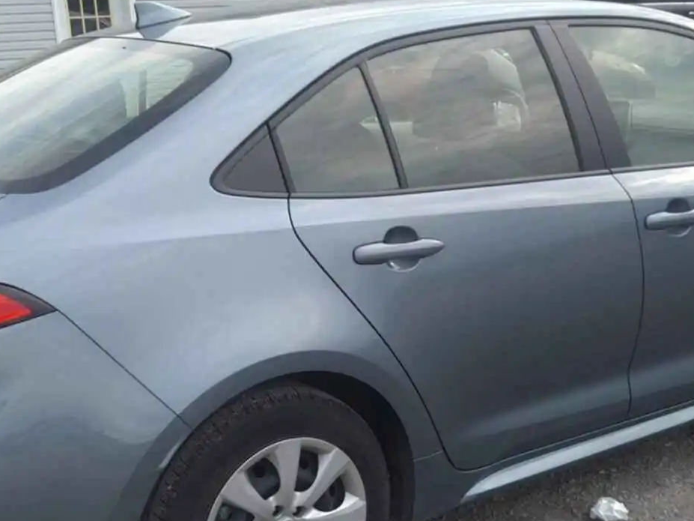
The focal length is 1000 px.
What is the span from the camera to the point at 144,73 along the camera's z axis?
2.74 metres

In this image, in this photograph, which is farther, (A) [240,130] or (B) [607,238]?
(B) [607,238]

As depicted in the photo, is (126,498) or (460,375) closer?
(126,498)

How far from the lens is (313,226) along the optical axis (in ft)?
8.14

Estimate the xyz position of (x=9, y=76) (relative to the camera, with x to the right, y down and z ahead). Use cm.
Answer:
(-109, -59, 326)

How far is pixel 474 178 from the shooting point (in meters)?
2.81

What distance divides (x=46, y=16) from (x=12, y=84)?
35.3 feet

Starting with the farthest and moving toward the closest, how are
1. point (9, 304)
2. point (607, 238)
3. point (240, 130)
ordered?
point (607, 238) → point (240, 130) → point (9, 304)

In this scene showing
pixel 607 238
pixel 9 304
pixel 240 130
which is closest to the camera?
pixel 9 304

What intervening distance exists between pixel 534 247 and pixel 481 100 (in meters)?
0.46

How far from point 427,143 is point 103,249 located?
995mm

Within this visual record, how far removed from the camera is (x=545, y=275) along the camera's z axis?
2840 mm

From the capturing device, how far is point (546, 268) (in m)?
2.84

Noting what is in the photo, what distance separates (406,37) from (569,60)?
57 centimetres

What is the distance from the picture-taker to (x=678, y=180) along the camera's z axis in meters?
3.16

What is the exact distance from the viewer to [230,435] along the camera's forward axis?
7.60 ft

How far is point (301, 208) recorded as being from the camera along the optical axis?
8.19 ft

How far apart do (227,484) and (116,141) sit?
34.0 inches

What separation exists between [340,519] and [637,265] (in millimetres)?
1205

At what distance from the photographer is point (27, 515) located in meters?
2.12

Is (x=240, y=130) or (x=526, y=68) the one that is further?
(x=526, y=68)

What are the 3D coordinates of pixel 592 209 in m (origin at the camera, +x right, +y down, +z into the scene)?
(0.72, -0.15, 2.95)

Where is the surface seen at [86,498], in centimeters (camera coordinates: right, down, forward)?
(-58, 52, 217)
